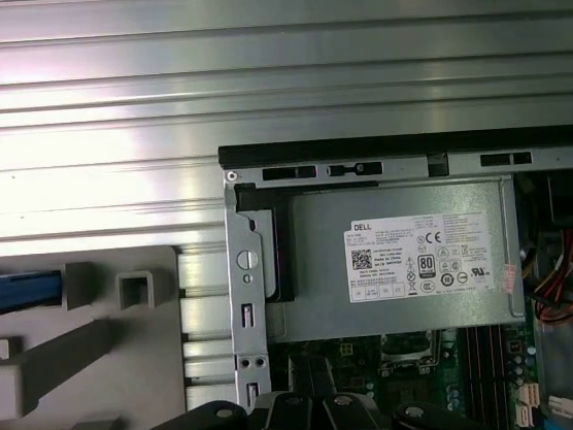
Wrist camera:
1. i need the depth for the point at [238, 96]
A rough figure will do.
38 cm.
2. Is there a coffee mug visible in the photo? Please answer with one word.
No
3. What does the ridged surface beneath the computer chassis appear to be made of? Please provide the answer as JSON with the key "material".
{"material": "metal"}
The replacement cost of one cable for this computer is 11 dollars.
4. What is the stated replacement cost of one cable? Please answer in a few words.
11 dollars
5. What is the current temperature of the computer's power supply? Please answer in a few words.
Cannot tell from the photo.
